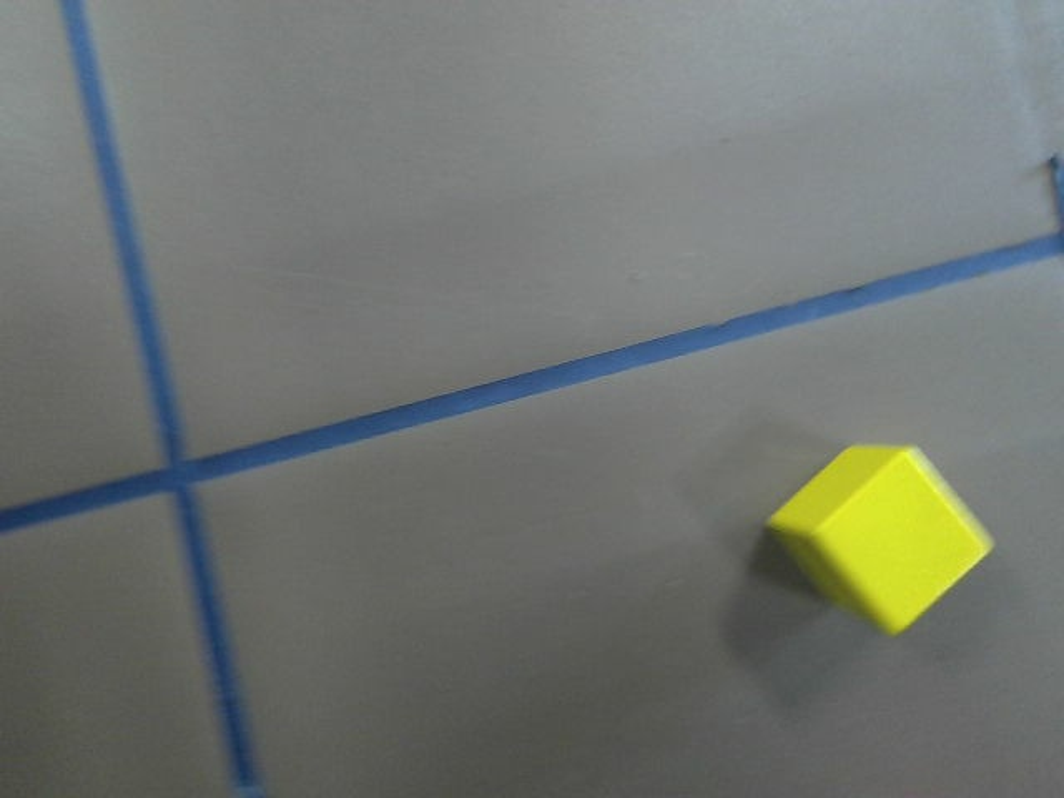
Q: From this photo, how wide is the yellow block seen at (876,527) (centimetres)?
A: 5.9cm or so.
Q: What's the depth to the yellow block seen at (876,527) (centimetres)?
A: The depth is 25.4cm.
